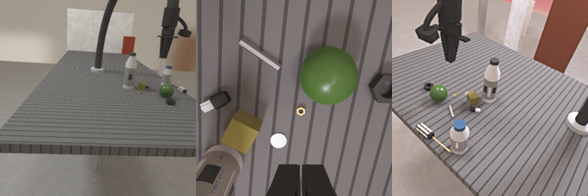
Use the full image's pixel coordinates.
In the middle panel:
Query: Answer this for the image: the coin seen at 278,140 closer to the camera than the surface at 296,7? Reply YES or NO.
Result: NO
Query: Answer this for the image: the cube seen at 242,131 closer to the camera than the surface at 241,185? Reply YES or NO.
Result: YES
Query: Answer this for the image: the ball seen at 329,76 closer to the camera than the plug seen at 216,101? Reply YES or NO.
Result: YES
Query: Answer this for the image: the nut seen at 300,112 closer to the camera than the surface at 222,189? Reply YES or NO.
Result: NO
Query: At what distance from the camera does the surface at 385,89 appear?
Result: 10.3 in
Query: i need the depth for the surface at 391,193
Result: 12.0 in
